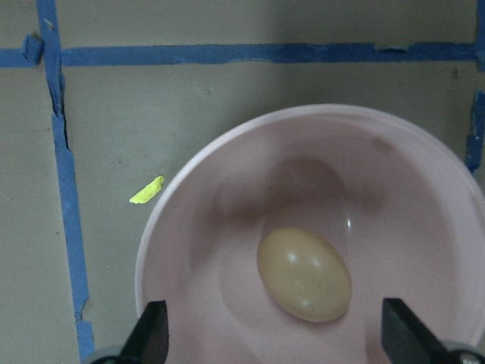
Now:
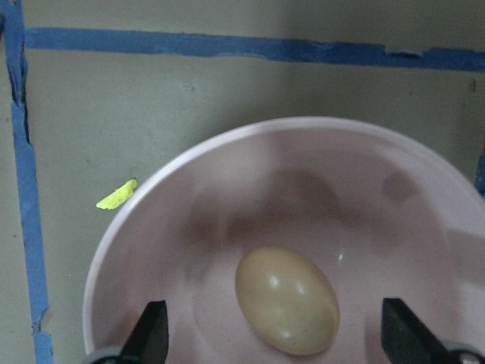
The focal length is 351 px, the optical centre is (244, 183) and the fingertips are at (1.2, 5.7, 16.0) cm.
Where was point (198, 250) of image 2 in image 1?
[222, 235]
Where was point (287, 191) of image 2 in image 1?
[297, 176]
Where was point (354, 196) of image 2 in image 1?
[356, 176]
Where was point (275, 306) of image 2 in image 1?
[293, 279]
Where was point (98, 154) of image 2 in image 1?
[129, 155]
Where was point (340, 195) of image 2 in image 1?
[344, 177]
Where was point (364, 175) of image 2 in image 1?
[363, 155]
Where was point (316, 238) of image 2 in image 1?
[326, 217]
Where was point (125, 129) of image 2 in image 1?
[152, 131]
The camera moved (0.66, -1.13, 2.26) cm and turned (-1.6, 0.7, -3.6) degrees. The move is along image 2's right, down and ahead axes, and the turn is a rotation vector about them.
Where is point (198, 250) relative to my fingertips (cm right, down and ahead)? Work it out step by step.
Same point in image 1: (222, 235)
Lens distortion: small
Corrected for the turn = (222, 235) rotated by (1.6, -0.7, 3.6) degrees = (215, 223)
Parallax in y = 223 − 250 = -27 px
Pixels from centre = 223 − 183 = 40 px
Depth = (focal length × move down − pixels from centre × move ahead) / parallax = (351 × (-1.13) − 40 × 2.26) / (-27) = (-396.63 − 90.4) / (-27) = -487.03 / (-27) = 18.0 cm
Right of the camera = (x − centre x) × depth / focal length = (198 − 244) × 18.0 / 351 = -2.4 cm
Down from the camera = (y − centre y) × depth / focal length = (250 − 183) × 18.0 / 351 = 3.4 cm
From the fingertips = (right, down, depth) − fingertips = (-2.4, 3.4, 18.0) − (1.2, 5.7, 16.0) = (-3.6, -2.3, 2.0) cm
Would the fingertips close on that exact spot? no
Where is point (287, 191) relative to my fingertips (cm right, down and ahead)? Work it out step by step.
Same point in image 1: (297, 176)
Lens distortion: small
Corrected for the turn = (297, 176) rotated by (1.6, -0.7, 3.6) degrees = (293, 169)
Parallax in y = 169 − 191 = -22 px
Pixels from centre = 169 − 183 = -14 px
Depth = (focal length × move down − pixels from centre × move ahead) / parallax = (351 × (-1.13) − (-14) × 2.26) / (-22) = (-396.63 − (-31.64)) / (-22) = -364.99 / (-22) = 16.6 cm
Right of the camera = (x − centre x) × depth / focal length = (287 − 244) × 16.6 / 351 = 2.0 cm
Down from the camera = (y − centre y) × depth / focal length = (191 − 183) × 16.6 / 351 = 0.4 cm
From the fingertips = (right, down, depth) − fingertips = (2.0, 0.4, 16.6) − (1.2, 5.7, 16.0) = (0.8, -5.3, 0.6) cm
Would the fingertips close on that exact spot? no
